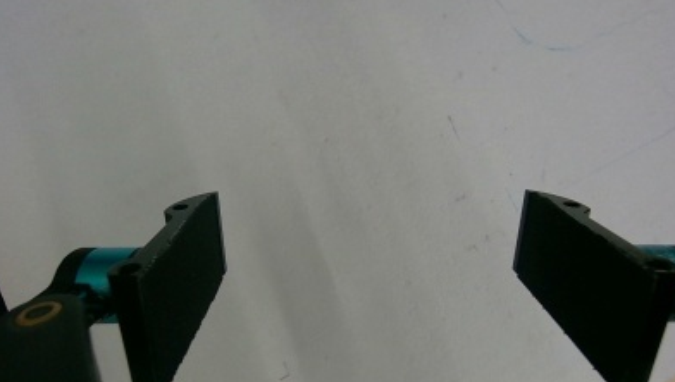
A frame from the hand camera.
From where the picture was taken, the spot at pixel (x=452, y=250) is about 20 cm away.
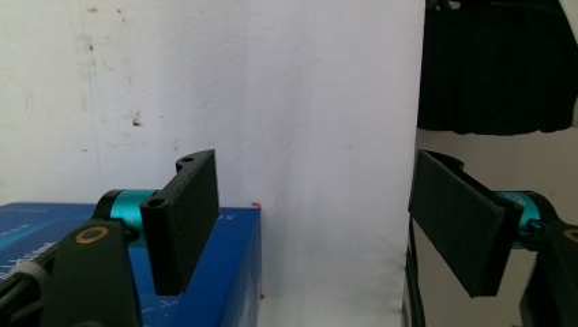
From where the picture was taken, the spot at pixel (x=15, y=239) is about 22 cm away.
